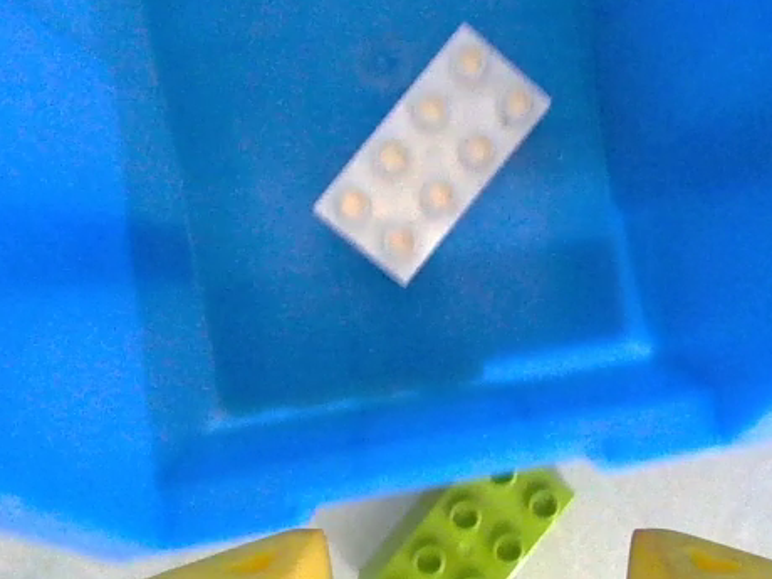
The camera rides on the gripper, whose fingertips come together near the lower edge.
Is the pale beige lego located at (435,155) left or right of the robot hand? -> left
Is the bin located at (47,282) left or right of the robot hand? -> left
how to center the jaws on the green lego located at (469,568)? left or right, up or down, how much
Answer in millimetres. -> 2 millimeters to the left, 74 millimeters down
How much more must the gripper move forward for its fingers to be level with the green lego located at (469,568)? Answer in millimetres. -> 69 millimeters
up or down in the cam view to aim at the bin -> up
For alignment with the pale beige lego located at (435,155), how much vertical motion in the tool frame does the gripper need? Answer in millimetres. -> 34 millimeters up
